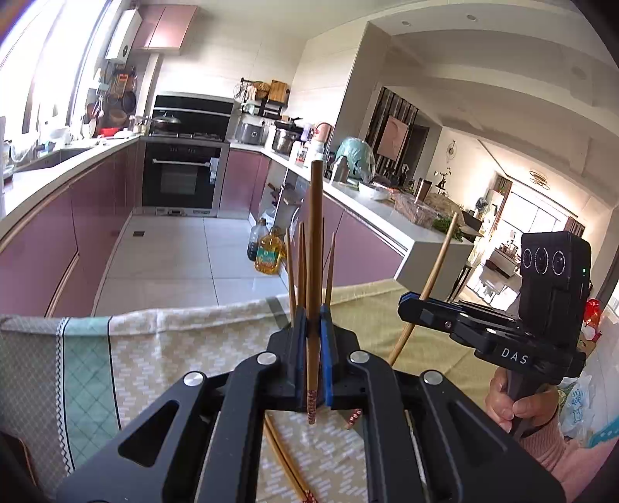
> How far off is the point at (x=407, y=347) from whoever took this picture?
0.41 metres.
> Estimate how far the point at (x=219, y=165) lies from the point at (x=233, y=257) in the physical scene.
0.95 metres.
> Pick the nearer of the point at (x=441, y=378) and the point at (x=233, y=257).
The point at (x=441, y=378).
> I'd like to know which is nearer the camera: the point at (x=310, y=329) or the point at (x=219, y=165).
The point at (x=310, y=329).
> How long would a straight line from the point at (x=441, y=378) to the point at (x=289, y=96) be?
3.08 metres.
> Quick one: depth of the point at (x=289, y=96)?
2.46 metres.
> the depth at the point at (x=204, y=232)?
2.05 metres.
